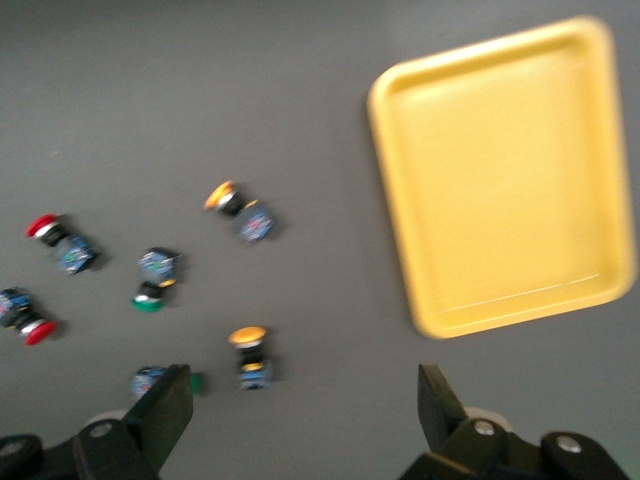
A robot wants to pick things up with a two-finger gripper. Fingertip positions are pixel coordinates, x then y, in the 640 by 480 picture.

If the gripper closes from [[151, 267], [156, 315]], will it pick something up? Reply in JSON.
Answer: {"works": false, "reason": "finger_hits_object"}

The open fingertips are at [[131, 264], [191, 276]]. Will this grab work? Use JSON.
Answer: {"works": true}

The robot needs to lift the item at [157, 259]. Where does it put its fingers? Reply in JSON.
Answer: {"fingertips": [[137, 266], [178, 296]]}

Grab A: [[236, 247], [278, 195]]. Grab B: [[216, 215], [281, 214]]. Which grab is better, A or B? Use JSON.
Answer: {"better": "A", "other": "slips"}

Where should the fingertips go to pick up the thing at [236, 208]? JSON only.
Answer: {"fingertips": [[234, 245], [251, 178]]}

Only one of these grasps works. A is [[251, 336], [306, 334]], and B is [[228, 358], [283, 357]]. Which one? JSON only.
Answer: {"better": "B", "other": "finger_hits_object"}

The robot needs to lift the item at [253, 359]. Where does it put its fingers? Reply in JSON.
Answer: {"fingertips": [[236, 356], [274, 352]]}

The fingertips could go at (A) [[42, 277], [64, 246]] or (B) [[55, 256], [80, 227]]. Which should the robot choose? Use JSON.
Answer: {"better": "B", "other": "finger_hits_object"}

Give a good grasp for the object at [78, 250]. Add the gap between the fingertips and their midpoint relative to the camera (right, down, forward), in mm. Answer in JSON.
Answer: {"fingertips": [[47, 211], [97, 262]], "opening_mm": 90, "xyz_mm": [-329, -6, 505]}

